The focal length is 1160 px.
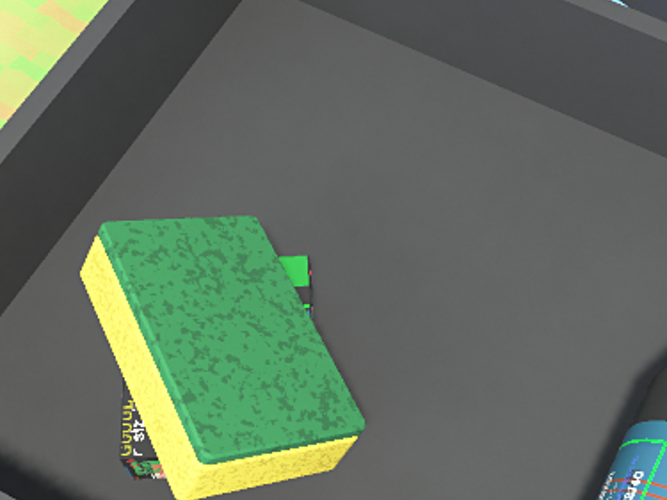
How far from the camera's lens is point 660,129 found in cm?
51.6

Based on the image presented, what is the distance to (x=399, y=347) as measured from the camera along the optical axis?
19.15 inches

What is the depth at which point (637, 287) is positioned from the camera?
49.8cm

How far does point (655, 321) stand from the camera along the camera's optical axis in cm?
48.9

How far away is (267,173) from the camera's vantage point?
530 mm

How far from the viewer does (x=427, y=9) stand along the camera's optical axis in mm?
534

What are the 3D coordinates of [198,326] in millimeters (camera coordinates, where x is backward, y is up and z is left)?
(-408, -27, 47)

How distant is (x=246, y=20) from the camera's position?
0.574 meters

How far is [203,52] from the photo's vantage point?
56.5cm

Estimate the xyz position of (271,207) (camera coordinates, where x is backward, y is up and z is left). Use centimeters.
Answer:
(-52.2, 1.9, 2.8)
